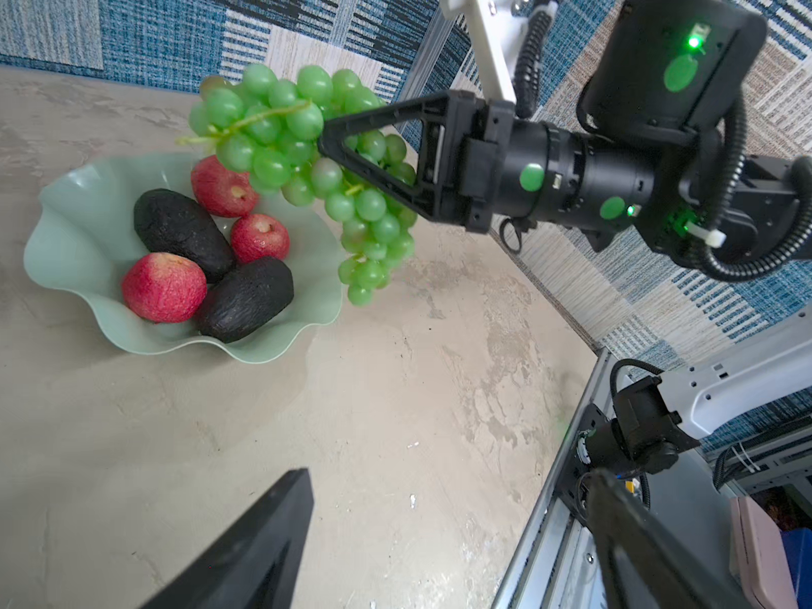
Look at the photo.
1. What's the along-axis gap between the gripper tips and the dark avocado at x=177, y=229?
Around 9.0 inches.
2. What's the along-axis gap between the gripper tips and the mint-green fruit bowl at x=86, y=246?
Around 7.5 inches.
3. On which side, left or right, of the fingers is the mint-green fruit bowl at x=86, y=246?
Left.
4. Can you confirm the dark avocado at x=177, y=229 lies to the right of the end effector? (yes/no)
No.
